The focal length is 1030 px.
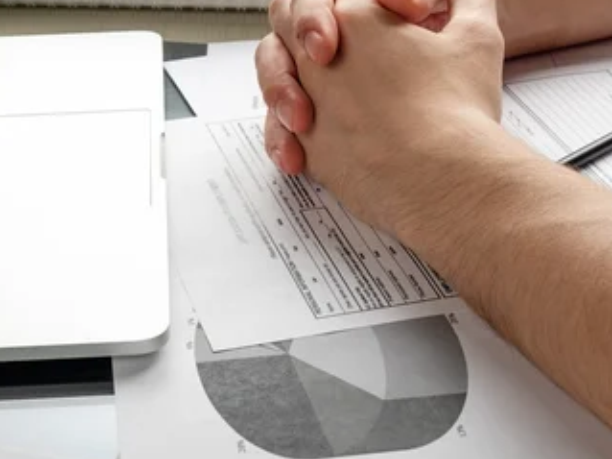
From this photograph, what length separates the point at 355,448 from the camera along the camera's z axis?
48 centimetres

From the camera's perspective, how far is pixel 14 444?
48cm

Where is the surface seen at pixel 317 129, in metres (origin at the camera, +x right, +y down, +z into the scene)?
(0.01, -0.07, 0.67)

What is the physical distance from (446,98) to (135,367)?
10.3 inches

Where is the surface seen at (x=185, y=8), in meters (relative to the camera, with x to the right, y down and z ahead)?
(-0.10, -0.19, 0.88)

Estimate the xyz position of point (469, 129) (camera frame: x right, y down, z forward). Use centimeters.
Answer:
(10, -6, 62)

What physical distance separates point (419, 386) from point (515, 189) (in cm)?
13

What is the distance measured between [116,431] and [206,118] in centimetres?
30

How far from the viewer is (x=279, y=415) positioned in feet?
1.62

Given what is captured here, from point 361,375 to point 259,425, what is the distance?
61mm

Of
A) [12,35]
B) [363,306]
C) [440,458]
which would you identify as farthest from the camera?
[12,35]

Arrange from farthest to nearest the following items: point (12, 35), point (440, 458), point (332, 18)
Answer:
point (12, 35) → point (332, 18) → point (440, 458)

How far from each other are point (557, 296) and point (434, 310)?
75 millimetres

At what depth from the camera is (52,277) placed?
0.55 meters

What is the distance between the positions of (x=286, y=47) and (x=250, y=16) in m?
0.16

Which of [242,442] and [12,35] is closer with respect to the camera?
[242,442]

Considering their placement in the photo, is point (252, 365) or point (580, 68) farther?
point (580, 68)

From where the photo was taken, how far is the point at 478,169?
1.93ft

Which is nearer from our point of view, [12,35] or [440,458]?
[440,458]

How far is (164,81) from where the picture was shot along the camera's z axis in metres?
0.76

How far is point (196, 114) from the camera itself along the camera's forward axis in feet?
2.42

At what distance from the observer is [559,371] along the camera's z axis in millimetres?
501

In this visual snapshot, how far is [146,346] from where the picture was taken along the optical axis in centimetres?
52
